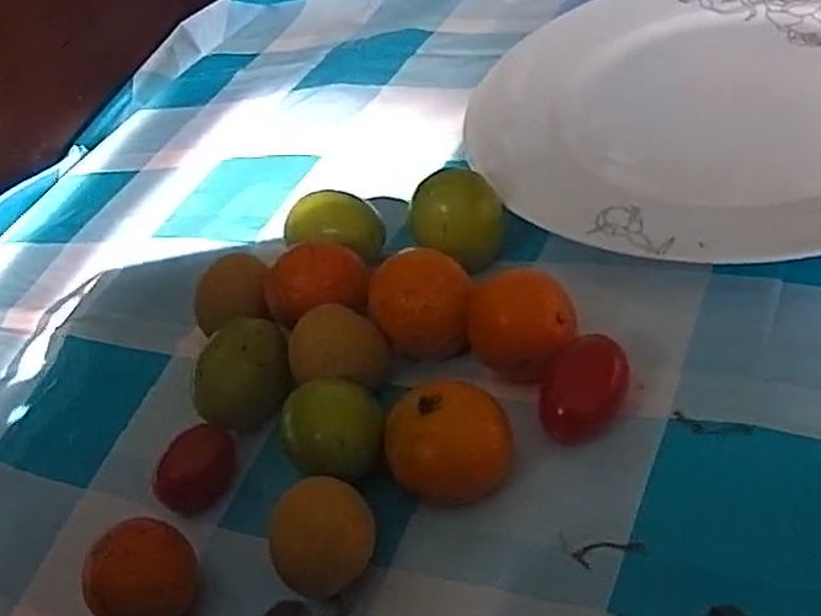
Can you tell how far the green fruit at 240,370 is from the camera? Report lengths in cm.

25cm

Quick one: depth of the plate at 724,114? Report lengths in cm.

31cm

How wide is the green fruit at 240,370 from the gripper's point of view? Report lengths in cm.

3cm

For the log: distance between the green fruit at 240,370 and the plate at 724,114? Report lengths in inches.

7in

